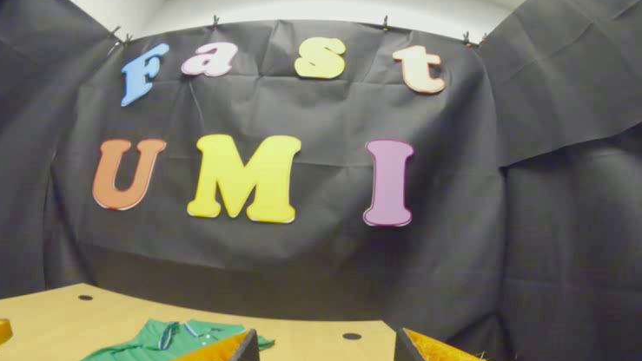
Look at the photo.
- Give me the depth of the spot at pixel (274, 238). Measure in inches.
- Close to 31.6 in.
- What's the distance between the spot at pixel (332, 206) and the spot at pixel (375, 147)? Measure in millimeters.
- Straight line: 249 mm.
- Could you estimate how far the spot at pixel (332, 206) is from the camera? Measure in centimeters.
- The spot at pixel (332, 206) sits about 82.4 cm away.
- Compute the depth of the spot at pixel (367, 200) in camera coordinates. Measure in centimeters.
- It's 82.2 cm away.
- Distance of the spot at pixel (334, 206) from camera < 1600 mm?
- Yep
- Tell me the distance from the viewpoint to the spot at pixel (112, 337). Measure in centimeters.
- That's 40.8 cm.
